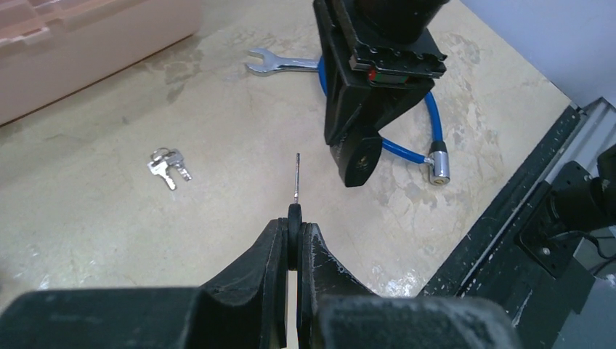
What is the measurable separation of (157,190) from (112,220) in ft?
0.167

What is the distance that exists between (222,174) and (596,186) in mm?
453

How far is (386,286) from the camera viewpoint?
0.352 meters

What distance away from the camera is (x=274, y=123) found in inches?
15.82

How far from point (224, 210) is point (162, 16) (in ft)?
0.766

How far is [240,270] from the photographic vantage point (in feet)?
0.281

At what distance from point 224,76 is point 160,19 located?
0.094 metres

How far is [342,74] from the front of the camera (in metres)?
0.220

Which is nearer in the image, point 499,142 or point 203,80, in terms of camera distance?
point 203,80

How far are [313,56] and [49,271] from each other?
40.3 centimetres

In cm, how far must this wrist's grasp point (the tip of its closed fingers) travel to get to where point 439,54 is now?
17.6

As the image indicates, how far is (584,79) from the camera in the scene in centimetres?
57.6

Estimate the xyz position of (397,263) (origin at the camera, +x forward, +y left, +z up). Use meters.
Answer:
(0.367, -0.100, -0.102)

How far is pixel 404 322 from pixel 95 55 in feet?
1.340

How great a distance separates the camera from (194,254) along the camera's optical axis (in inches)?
12.53

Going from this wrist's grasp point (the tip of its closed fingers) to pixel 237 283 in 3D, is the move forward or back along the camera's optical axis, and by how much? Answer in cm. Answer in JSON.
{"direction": "back", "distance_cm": 7.3}

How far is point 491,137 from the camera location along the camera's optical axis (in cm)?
48.4

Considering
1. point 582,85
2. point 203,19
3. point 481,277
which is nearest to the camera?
point 481,277

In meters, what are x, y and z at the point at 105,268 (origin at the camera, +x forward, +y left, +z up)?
(0.295, 0.198, -0.087)

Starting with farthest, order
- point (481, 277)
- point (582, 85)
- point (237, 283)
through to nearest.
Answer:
point (582, 85) > point (481, 277) > point (237, 283)

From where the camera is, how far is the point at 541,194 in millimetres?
456

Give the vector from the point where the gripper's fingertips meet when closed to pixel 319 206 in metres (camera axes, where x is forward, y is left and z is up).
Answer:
(0.223, -0.015, -0.011)

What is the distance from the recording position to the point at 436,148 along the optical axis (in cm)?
42.4

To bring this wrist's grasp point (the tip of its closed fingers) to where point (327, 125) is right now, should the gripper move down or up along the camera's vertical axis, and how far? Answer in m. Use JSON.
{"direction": "up", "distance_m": 0.070}

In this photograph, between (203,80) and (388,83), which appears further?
(203,80)

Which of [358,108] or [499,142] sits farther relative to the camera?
[499,142]

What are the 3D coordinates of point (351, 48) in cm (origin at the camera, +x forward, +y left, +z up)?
(21.2, -2.6, 8.8)
